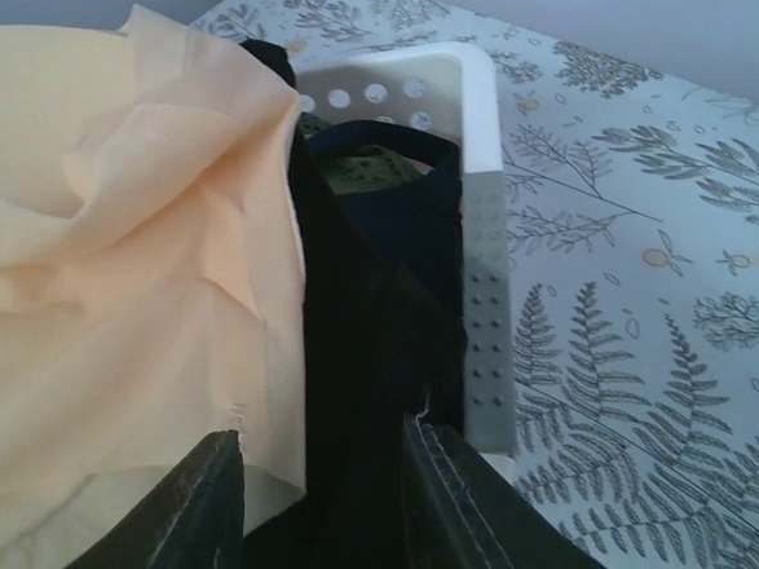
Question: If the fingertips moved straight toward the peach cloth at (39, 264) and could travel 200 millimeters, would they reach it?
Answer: Yes.

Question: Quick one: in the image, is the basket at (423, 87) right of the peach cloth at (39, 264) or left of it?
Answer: right

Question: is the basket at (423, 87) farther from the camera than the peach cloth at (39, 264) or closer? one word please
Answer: farther

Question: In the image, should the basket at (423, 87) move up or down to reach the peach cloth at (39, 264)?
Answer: down

